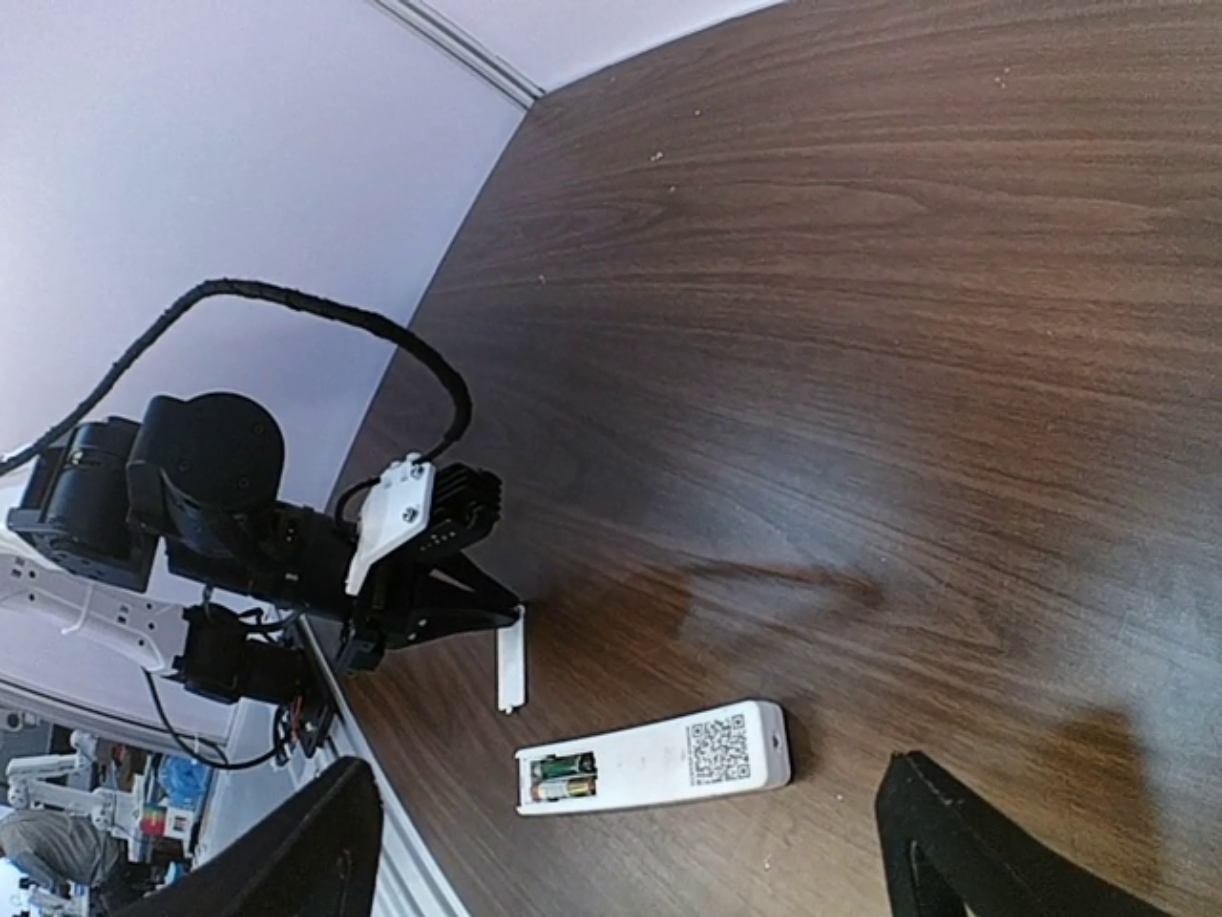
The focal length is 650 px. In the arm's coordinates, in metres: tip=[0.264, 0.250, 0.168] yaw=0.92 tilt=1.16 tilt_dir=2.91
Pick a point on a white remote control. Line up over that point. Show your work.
White remote control: at (728, 749)
Spot straight below the gripper: (940, 786)
Error right in the image ≈ -0.074 m
Error up in the image ≈ 0.026 m
Image right, in the arm's axes = (cos(yaw), sin(yaw)) = (cos(0.92), sin(0.92)) = (0.606, 0.796)
Image up, in the arm's axes = (-sin(yaw), cos(yaw)) = (-0.796, 0.606)
Move = error right × image right + error up × image up = -0.074 × (0.606, 0.796) + 0.026 × (-0.796, 0.606) = (-0.066, -0.043) m
Goal = tip + move = (0.264, 0.250) + (-0.066, -0.043) = (0.198, 0.207) m
Length of the move = √((-0.066)² + (-0.043)²) = 0.079 m
Lined up before moving (within 0.02 m)? 0.079 ≥ 0.02, so no
